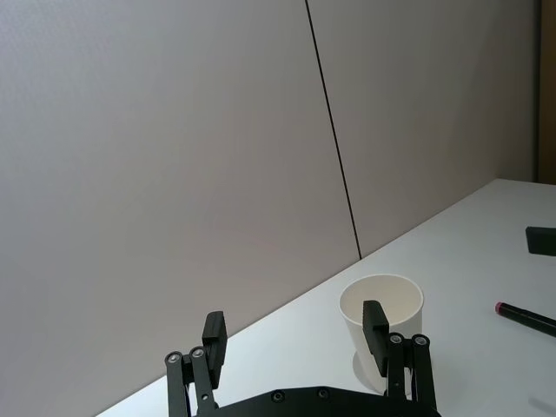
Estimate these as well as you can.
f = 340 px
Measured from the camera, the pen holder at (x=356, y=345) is 14.0 inches away.
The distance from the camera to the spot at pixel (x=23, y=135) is 14.0 inches.
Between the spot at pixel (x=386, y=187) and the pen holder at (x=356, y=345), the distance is 13.7 inches.
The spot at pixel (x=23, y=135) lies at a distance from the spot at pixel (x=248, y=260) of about 12.5 inches.
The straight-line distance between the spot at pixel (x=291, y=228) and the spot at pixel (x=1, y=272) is 14.6 inches.
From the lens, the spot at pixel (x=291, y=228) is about 21.6 inches away.
